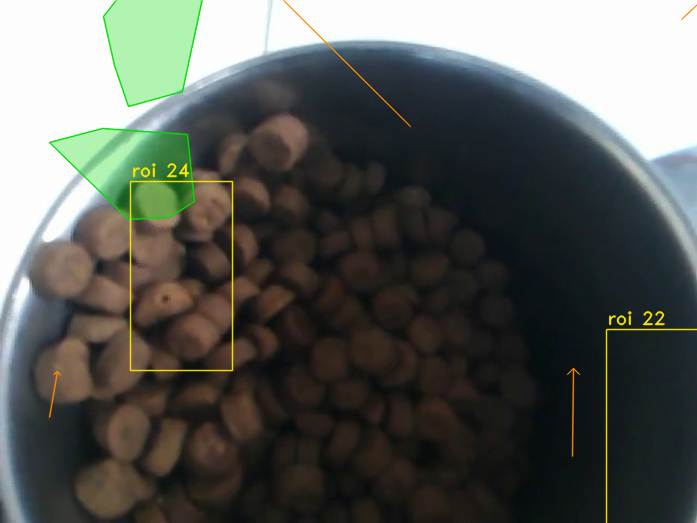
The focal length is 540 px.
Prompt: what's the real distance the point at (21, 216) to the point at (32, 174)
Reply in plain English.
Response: Between the point at (21, 216) and the point at (32, 174), the distance is 2.4 centimeters.

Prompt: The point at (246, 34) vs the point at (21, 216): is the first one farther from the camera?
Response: yep

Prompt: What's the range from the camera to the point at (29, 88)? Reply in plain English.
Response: The point at (29, 88) sits 29.1 centimeters from the camera.

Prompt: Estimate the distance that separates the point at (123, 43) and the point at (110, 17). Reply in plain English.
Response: Measured point to point, the point at (123, 43) and the point at (110, 17) are 1.7 centimeters apart.

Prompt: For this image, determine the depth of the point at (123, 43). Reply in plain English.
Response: From where the picture was taken, the point at (123, 43) is about 34.2 centimeters away.

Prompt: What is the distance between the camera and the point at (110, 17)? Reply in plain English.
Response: As far as I can tell, the point at (110, 17) is 32.9 centimeters from the camera.

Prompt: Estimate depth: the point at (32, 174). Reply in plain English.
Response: In camera coordinates, the point at (32, 174) has a depth of 30.4 centimeters.

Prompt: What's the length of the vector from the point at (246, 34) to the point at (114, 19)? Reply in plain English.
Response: The actual distance between the point at (246, 34) and the point at (114, 19) is close to 14.1 centimeters.

